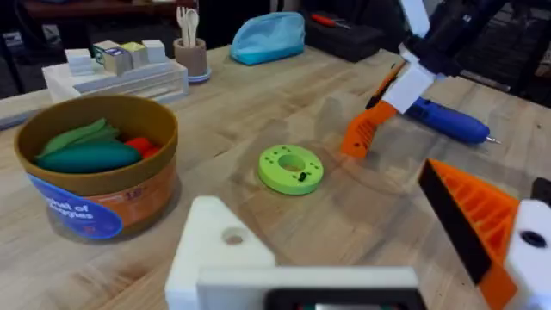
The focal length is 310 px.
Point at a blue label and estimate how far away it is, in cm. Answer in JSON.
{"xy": [92, 220], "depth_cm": 28.5}
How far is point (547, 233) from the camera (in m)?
0.106
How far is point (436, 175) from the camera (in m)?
0.153
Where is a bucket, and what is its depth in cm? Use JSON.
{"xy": [108, 203], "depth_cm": 27.3}
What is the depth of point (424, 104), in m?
0.596
